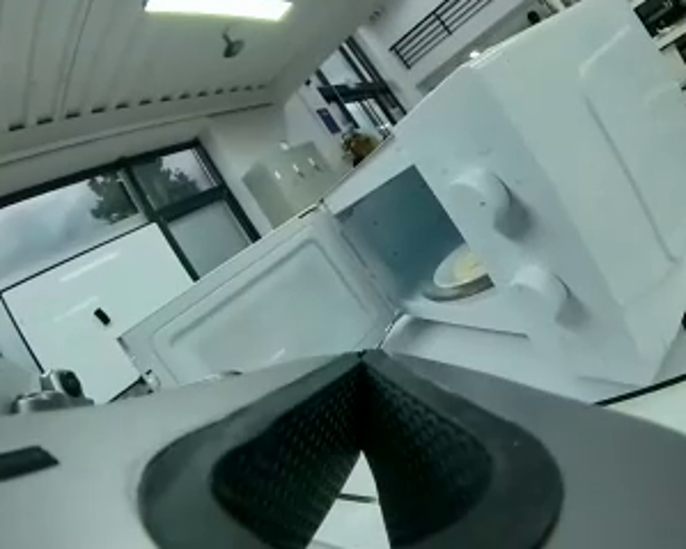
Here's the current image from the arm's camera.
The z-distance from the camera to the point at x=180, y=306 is 0.44 metres.
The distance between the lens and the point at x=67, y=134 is 2.24 metres.
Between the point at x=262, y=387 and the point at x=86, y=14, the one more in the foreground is the point at x=262, y=387.
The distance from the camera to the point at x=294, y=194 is 3.28 metres.
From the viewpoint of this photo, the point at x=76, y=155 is 2.42 metres away.
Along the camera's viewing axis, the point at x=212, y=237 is 3.31 metres out.
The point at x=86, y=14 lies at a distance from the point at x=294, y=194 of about 2.28 metres.
